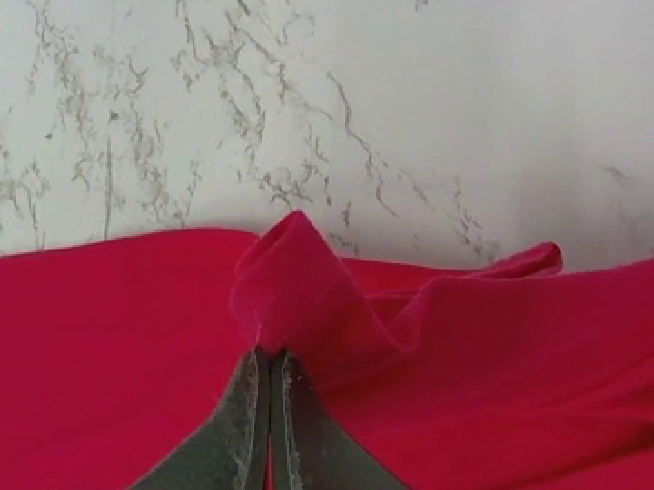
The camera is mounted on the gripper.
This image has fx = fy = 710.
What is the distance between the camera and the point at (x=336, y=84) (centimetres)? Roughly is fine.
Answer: 31 centimetres
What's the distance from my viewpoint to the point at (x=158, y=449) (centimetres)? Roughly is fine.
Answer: 30 centimetres
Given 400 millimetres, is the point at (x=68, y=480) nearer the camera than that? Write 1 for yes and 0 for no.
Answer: 1
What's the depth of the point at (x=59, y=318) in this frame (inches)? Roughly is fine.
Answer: 13 inches
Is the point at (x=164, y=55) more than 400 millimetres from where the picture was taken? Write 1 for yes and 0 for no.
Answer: 0
